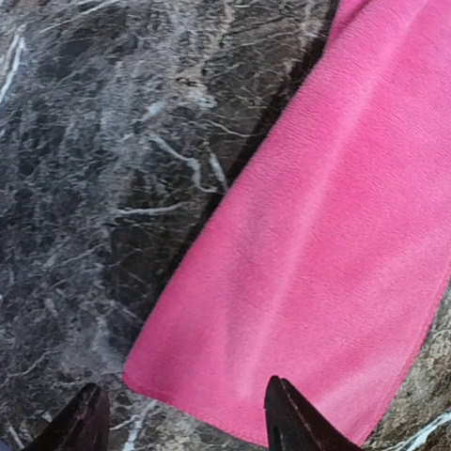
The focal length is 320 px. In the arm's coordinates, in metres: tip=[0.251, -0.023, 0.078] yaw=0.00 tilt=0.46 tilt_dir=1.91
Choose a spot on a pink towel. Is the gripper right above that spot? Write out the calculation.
Pink towel: pixel (312, 281)
Going straight down, the gripper lands at: (206, 338)
Offset right in the image ≈ 0.051 m
Offset up in the image ≈ 0.027 m
Image right, in the arm's axes = (cos(yaw), sin(yaw)) = (cos(0.00), sin(0.00)) = (1.000, 0.000)
Image up, in the arm's axes = (-sin(yaw), cos(yaw)) = (0.000, 1.000)
Move = offset right × image right + offset up × image up = 0.051 × (1.000, 0.000) + 0.027 × (0.000, 1.000) = (0.051, 0.027) m
Target = tip + move = (0.251, -0.023) + (0.051, 0.027) = (0.302, 0.004) m
Length of the move = √(0.051² + 0.027²) = 0.058 m
Lined up (within 0.02 m)? 0.058 ≥ 0.02, so no
